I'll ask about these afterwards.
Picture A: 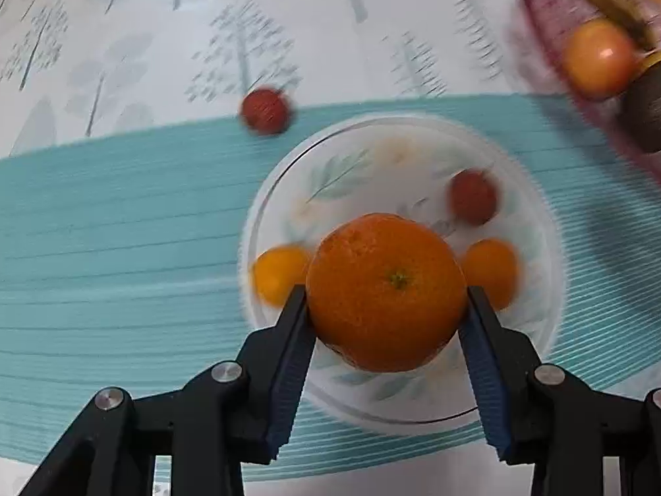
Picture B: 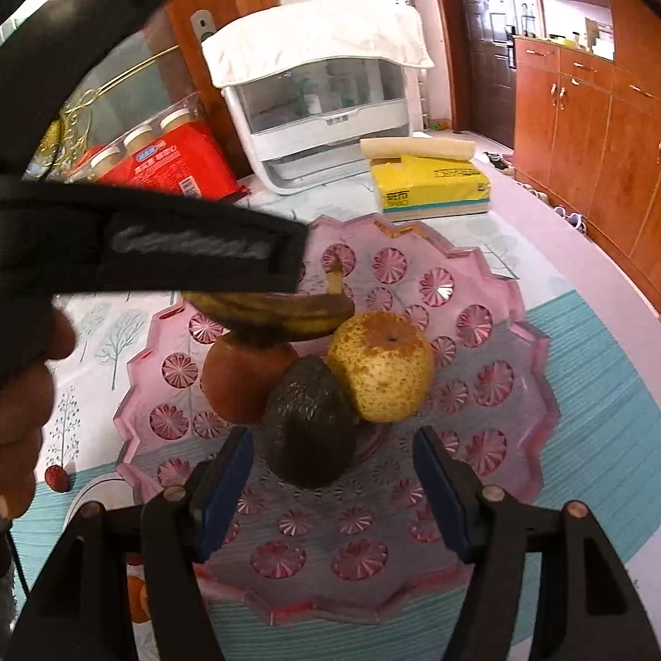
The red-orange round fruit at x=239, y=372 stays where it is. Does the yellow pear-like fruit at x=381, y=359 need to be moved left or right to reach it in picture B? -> left
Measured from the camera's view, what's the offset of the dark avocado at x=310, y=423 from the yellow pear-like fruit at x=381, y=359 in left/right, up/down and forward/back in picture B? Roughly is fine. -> left: 4 cm / down: 3 cm / back: 1 cm
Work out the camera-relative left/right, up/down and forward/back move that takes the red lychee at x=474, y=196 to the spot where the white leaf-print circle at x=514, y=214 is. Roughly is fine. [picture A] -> right: 3 cm / down: 1 cm / forward: 2 cm
